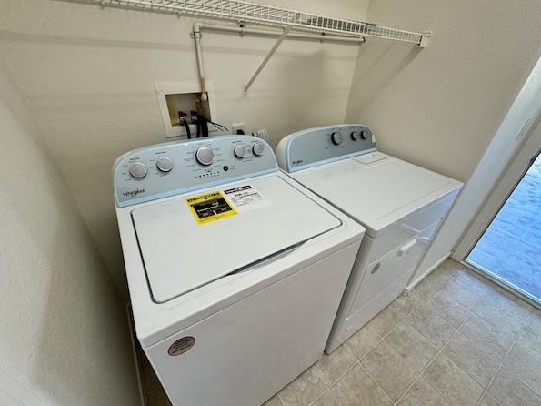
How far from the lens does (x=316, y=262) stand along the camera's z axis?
0.73 meters

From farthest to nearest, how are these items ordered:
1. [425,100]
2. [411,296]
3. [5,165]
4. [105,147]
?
[411,296]
[425,100]
[105,147]
[5,165]

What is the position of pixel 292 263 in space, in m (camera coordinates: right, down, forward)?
(0.07, 0.18, 0.67)

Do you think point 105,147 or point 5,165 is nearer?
point 5,165

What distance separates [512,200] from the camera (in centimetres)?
185

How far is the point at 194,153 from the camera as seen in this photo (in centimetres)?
98

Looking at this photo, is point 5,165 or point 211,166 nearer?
point 5,165

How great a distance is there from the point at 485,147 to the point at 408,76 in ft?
1.91

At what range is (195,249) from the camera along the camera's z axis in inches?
27.4

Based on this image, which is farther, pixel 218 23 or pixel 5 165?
pixel 218 23

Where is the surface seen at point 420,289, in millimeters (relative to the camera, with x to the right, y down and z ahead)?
(1222, 701, 1815)

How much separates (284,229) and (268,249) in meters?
0.11

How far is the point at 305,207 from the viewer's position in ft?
2.98

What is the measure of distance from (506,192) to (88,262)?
2.68 meters

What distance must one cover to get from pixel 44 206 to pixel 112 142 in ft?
1.45

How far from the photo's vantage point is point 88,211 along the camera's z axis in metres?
1.16

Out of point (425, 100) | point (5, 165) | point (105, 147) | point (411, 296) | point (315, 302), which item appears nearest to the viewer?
point (5, 165)

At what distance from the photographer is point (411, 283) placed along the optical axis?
5.73 feet

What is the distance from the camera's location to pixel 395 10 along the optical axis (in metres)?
1.34

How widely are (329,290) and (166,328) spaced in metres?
0.61

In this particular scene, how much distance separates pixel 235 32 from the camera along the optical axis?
1.13 m

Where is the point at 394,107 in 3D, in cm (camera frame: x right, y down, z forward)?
(81, -61, 148)

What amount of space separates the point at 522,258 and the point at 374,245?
7.05 feet
